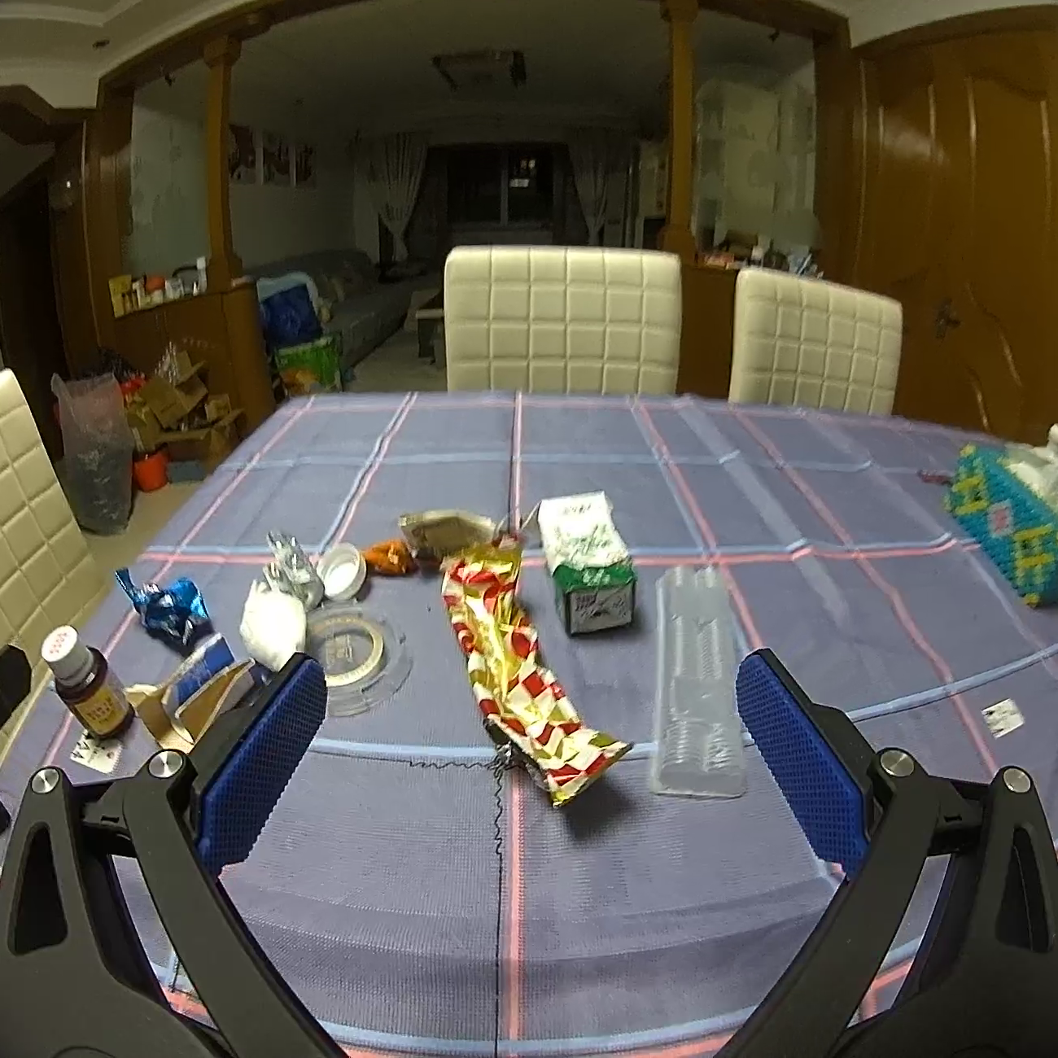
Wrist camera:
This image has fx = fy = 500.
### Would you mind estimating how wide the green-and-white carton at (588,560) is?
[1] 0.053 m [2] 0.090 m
[1] 0.053 m

